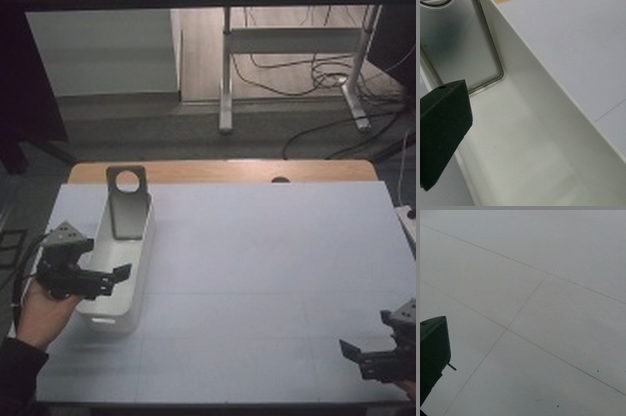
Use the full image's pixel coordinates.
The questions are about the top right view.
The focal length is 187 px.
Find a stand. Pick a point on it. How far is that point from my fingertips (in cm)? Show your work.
Where the fingertips would meet: pixel (558, 95), depth ≈ 10.8 cm
Stand: pixel (453, 39), depth ≈ 21.4 cm
Forward = object depth - fingertip depth = 21.4 - 10.8 = 10.6 cm
Right of the fingertips ≈ -11.7 cm
Down from the fingertips ≈ -7.0 cm
Straight-line distance = sqrt(forward^2 + right^2 + down^2) = sqrt(10.6^2 + (-11.7)^2 + (-7.0)^2) = 17.3 cm
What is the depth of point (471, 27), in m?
0.221
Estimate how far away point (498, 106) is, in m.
0.243
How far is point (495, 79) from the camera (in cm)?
26.0
